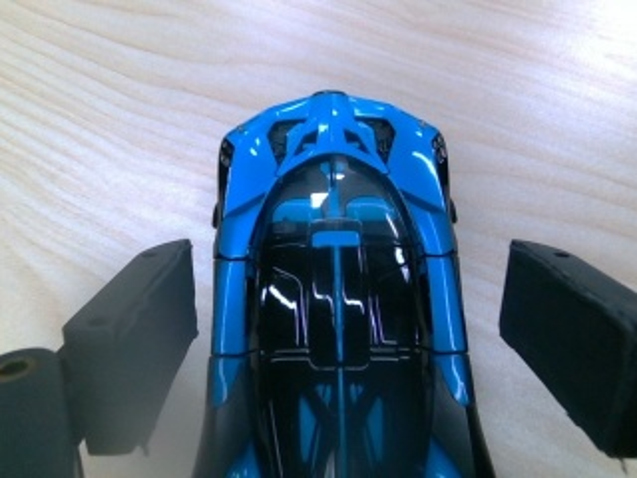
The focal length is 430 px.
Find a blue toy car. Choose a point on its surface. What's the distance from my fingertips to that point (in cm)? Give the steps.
Where the fingertips would meet: pixel (344, 263), depth ~ 11.2 cm
Blue toy car: pixel (341, 393), depth ~ 7.9 cm
Forward = object depth - fingertip depth = 7.9 - 11.2 = -3.3 cm
Right of the fingertips ~ -0.3 cm
Down from the fingertips ~ 2.2 cm
Total distance = sqrt(forward**2 + right**2 + down**2) = sqrt((-3.3)**2 + (-0.3)**2 + 2.2**2) = 4.0 cm
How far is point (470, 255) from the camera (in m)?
0.137
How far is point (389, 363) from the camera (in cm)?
8.1
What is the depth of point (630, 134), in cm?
15.2
